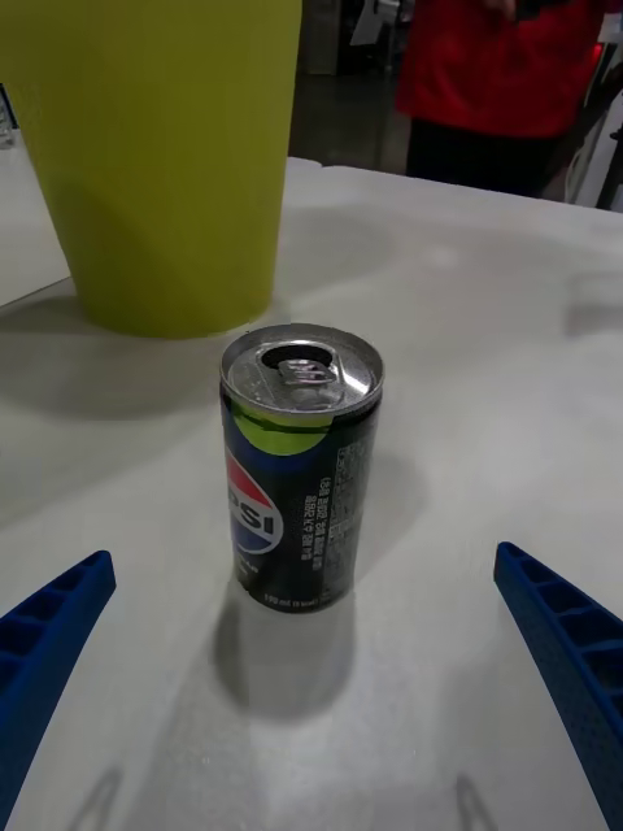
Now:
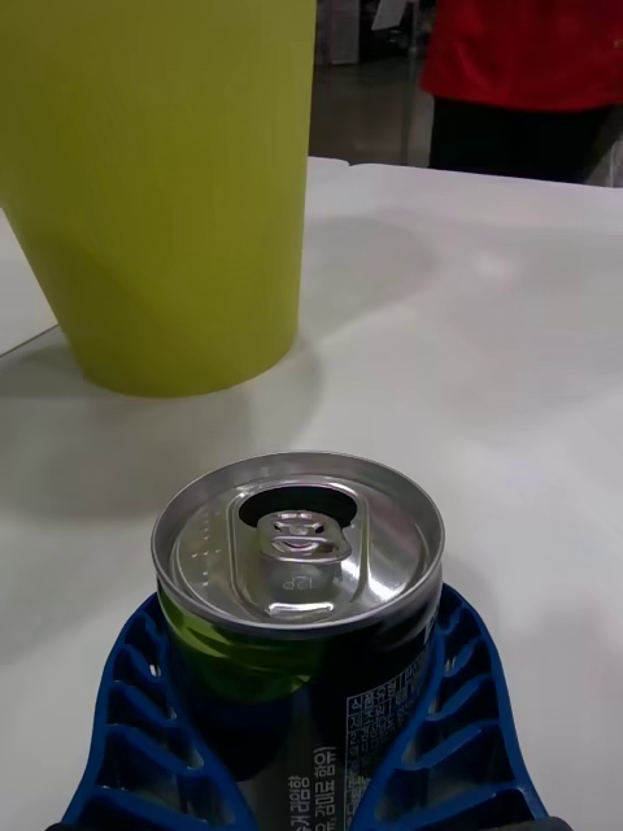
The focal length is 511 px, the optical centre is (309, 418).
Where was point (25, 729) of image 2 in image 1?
[62, 548]
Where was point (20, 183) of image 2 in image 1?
[57, 145]
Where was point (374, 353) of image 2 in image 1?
[337, 314]
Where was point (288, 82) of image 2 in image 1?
[277, 82]
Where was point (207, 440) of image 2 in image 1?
[197, 370]
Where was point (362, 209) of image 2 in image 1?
[333, 203]
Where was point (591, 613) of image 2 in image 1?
[489, 489]
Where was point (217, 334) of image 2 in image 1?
[208, 285]
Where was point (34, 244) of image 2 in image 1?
[60, 198]
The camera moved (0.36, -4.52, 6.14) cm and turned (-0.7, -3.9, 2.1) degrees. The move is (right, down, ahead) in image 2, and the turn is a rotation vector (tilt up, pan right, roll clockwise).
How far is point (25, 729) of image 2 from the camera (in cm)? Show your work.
Same point in image 1: (62, 548)
Lens distortion: small
With the camera's turn undone = (62, 548) rotated by (0.7, 3.9, -2.1) degrees = (109, 546)
Parallax in y = 546 - 729 = -183 px
Pixels from centre = 546 - 418 = 128 px
Depth = (focal length * move down - pixels from centre * move ahead) / parallax = (511 * (-4.52) - 128 * 6.14) / (-183) = (-2309.72 - 785.92) / (-183) = -3095.64 / (-183) = 16.9 cm
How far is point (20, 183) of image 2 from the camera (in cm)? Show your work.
Same point in image 1: (57, 145)
Lens distortion: small
With the camera's turn undone = (57, 145) rotated by (0.7, 3.9, -2.1) degrees = (88, 154)
Parallax in x = 88 - 20 = 68 px
Pixels from centre = 88 - 309 = -221 px
Depth = (focal length * move right - pixels from centre * move ahead) / parallax = (511 * 0.36 - (-221) * 6.14) / 68 = (183.96 - (-1356.94)) / 68 = 1540.9 / 68 = 22.7 cm
